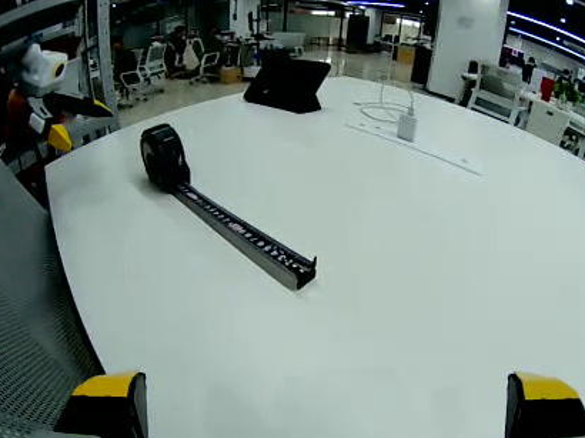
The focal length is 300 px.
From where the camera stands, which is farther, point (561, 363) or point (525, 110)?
point (525, 110)

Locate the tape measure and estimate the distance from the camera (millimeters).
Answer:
[164,156], 378 millimeters

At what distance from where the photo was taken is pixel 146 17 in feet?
15.639

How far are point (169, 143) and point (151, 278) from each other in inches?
7.57

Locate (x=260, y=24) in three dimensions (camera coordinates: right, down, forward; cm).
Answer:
(-75.9, -413.2, 548.1)

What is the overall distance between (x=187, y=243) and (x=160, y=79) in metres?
5.223

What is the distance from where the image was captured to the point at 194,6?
16.901ft

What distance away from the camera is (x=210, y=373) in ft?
0.647

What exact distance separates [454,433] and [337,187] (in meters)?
0.326

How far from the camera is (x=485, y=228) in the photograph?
0.336 metres

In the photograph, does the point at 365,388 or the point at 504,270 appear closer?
the point at 365,388

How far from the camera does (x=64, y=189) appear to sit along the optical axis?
0.438 metres

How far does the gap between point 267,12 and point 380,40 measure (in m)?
2.505

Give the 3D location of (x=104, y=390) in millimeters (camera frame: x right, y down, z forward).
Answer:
(-69, 59, 80)

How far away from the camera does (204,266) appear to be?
0.289 m

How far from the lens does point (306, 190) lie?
402 mm

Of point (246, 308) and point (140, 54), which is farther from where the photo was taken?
point (140, 54)

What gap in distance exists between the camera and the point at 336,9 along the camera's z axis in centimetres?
550.7
